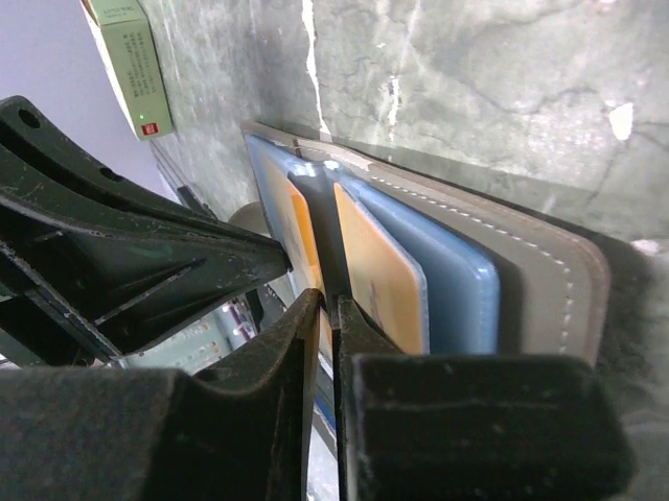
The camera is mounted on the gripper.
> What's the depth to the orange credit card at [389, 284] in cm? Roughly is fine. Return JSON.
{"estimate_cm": 11}
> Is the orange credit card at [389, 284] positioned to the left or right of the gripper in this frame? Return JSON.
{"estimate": "right"}
